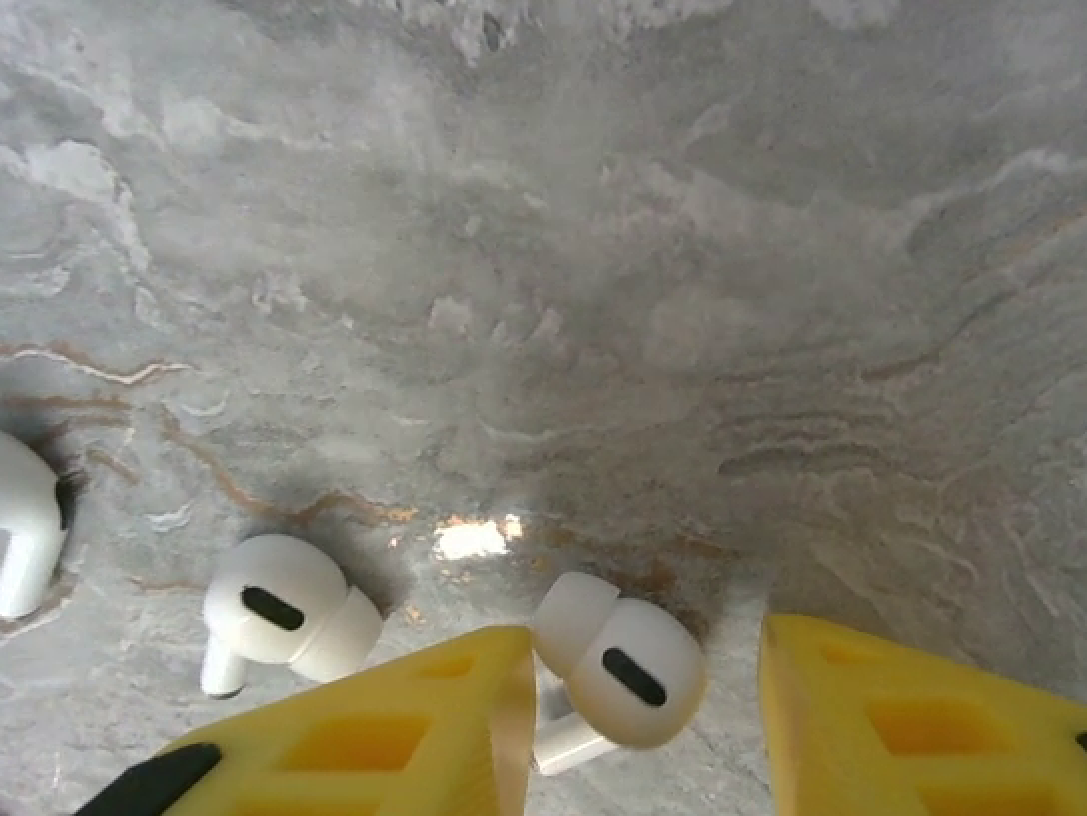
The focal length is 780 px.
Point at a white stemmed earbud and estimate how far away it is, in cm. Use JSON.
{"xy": [628, 661], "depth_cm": 8.4}
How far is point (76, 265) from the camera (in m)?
0.099
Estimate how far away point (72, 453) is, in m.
0.110
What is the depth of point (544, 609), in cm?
9.2
